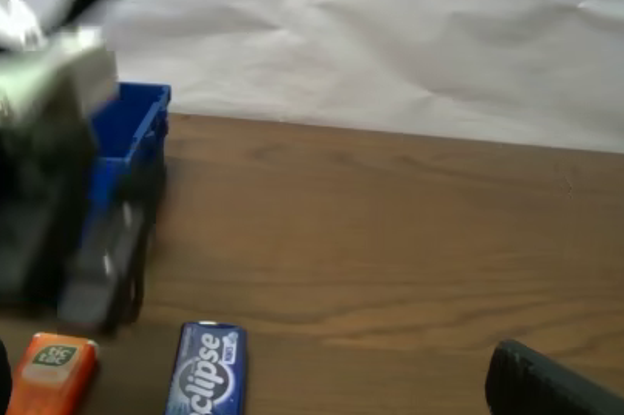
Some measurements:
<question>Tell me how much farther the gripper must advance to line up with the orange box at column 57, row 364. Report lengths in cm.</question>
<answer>Around 12.0 centimeters.</answer>
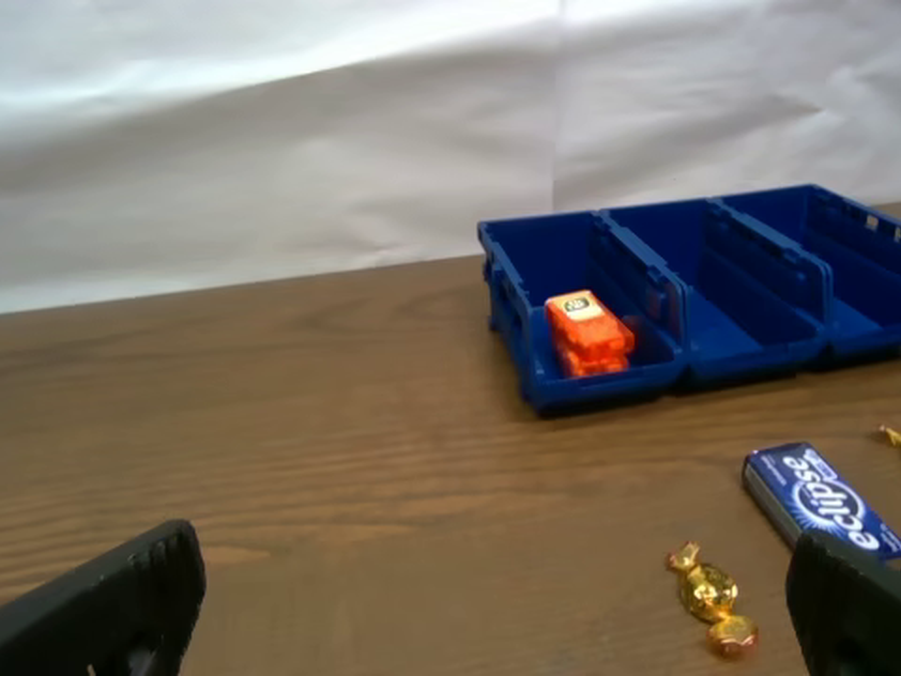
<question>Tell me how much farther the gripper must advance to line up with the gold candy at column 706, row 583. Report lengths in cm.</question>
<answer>Around 13.1 centimeters.</answer>
